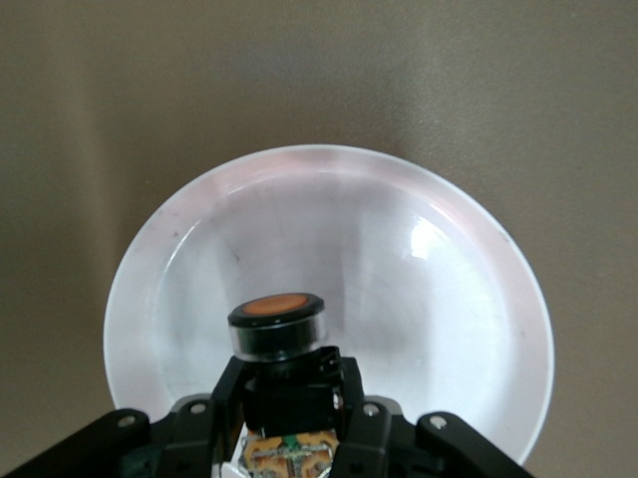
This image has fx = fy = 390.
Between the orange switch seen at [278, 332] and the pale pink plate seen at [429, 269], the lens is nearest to the orange switch.
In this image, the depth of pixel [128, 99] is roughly 15.9 centimeters.
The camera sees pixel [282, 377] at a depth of 13.1 centimeters.
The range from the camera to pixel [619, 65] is 14.1 centimeters.
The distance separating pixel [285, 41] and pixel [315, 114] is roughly 3.0 centimeters.
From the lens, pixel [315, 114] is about 15.4 centimeters away.
